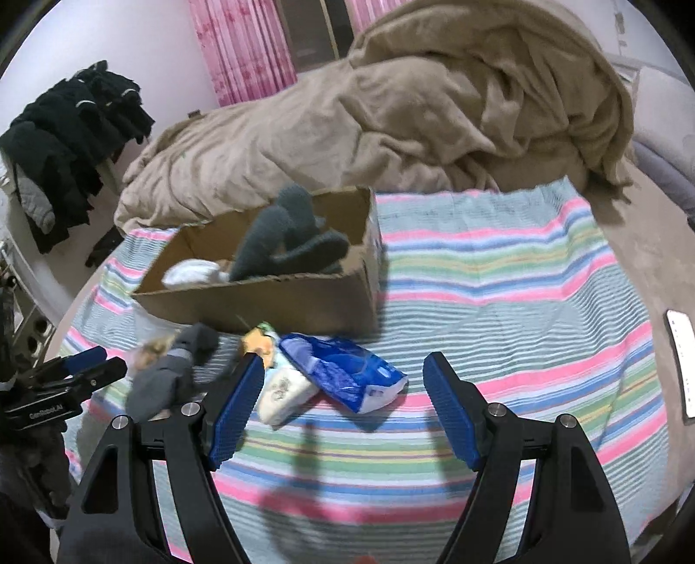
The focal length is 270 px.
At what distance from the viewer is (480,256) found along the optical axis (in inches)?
9.81

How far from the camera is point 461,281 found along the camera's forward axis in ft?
0.776

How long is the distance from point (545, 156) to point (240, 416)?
19.13 inches

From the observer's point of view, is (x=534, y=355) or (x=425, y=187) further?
(x=425, y=187)

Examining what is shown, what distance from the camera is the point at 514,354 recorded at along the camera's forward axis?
0.525 feet

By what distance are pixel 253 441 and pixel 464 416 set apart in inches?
5.86

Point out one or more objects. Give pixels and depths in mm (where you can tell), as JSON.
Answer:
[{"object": "white phone", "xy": [684, 360]}, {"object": "open cardboard box", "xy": [269, 300], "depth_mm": 186}, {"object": "blue packet", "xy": [348, 373], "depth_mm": 140}]

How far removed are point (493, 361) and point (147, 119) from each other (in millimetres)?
2037

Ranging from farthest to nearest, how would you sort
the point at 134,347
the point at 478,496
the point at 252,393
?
the point at 134,347 → the point at 252,393 → the point at 478,496

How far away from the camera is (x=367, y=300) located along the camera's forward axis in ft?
0.587

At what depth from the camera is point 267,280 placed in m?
0.170

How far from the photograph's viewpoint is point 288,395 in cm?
15.8

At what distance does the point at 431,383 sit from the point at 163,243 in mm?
498

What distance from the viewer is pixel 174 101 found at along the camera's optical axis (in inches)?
65.32

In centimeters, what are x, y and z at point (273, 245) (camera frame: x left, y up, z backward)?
(4.9, 2.8, -18.3)

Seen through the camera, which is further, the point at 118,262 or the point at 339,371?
the point at 118,262

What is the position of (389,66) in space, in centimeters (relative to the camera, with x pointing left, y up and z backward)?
(-7.0, 33.0, -30.1)

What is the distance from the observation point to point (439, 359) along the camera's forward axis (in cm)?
10.1
